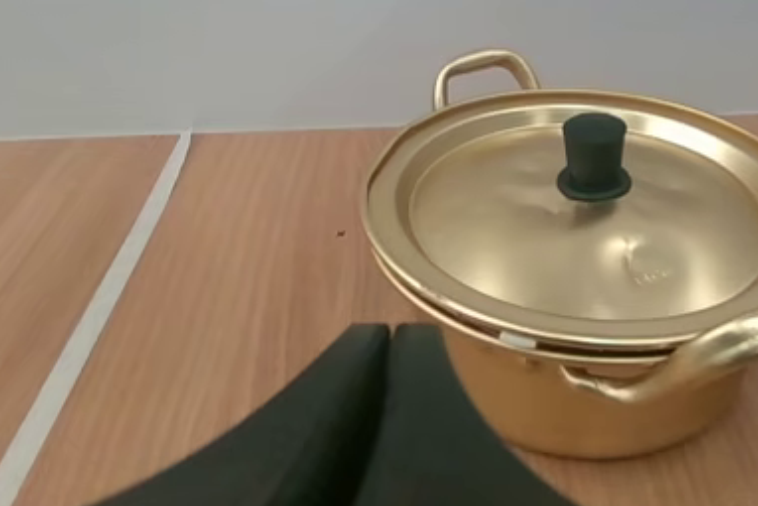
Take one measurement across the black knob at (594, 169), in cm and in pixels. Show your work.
Real span ≈ 3.4 cm
Edges: (594, 112), (594, 203)
Apparent span = 203 − 112 = 91 px
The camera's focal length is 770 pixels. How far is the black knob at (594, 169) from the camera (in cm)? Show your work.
Distance from the camera = focal length × real span ÷ apparent span = 770 × 3.4 ÷ 91 = 28.8 cm
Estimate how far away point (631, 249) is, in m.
0.260
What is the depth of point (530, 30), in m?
0.472
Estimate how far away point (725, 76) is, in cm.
49.4
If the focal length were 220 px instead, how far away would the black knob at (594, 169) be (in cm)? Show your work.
Distance from the camera = focal length × real span ÷ apparent span = 220 × 3.4 ÷ 91 = 8.2 cm
